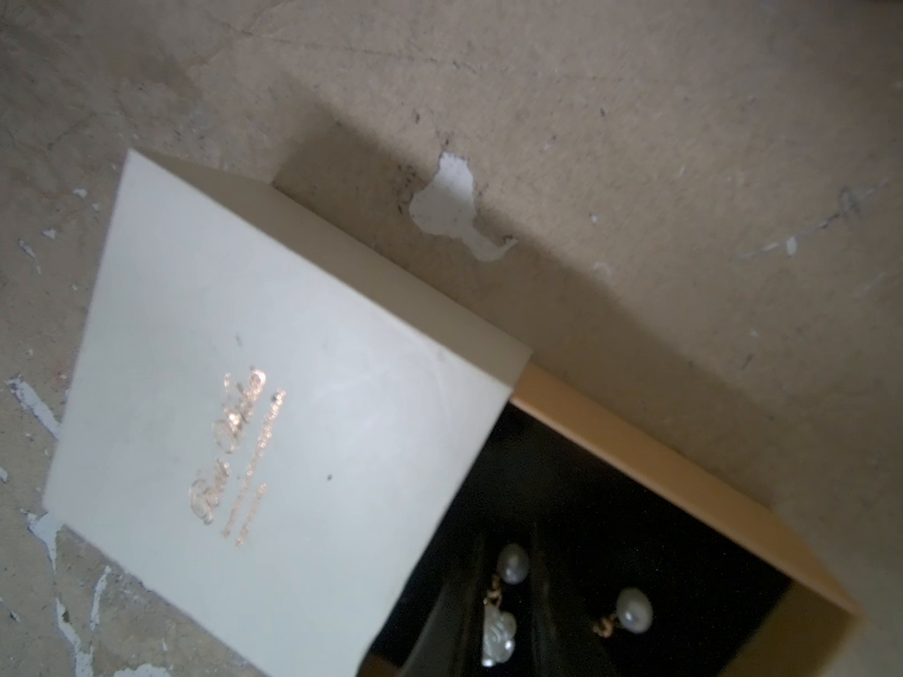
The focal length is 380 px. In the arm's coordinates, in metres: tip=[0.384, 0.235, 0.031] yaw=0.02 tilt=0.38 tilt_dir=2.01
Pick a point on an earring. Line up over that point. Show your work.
Earring: pixel (499, 624)
Where the gripper would land: (519, 510)
Offset right in the picture ≈ 0.002 m
Offset up in the picture ≈ 0.007 m (as if seen from straight overhead; perspective puts the point's pixel below the landing spot)
Picture right, in the arm's axes = (cos(yaw), sin(yaw)) = (cos(0.02), sin(0.02)) = (1.000, 0.020)
Picture up, in the arm's axes = (-sin(yaw), cos(yaw)) = (-0.020, 1.000)
Move = offset right · picture right + offset up · picture up = 0.002 · (1.000, 0.020) + 0.007 · (-0.020, 1.000) = (0.002, 0.007) m
New position = tip + move = (0.384, 0.235) + (0.002, 0.007) = (0.386, 0.242) m
Distance to move = √(0.002² + 0.007²) = 0.007 m
Lined up already (within 0.02 m)? 0.007 < 0.02, so yes
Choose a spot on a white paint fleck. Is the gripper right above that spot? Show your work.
White paint fleck: pixel (442, 205)
Where the gripper would land: (519, 510)
Offset right in the picture ≈ -0.022 m
Offset up in the picture ≈ 0.082 m
Picture right, in the arm's axes = (cos(yaw), sin(yaw)) = (cos(0.02), sin(0.02)) = (1.000, 0.020)
Picture up, in the arm's axes = (-sin(yaw), cos(yaw)) = (-0.020, 1.000)
Move = offset right · picture right + offset up · picture up = -0.022 · (1.000, 0.020) + 0.082 · (-0.020, 1.000) = (-0.024, 0.082) m
New position = tip + move = (0.384, 0.235) + (-0.024, 0.082) = (0.360, 0.317) m
Distance to move = √((-0.024)² + 0.082²) = 0.085 m
Lined up (within 0.02 m)? 0.085 ≥ 0.02, so no
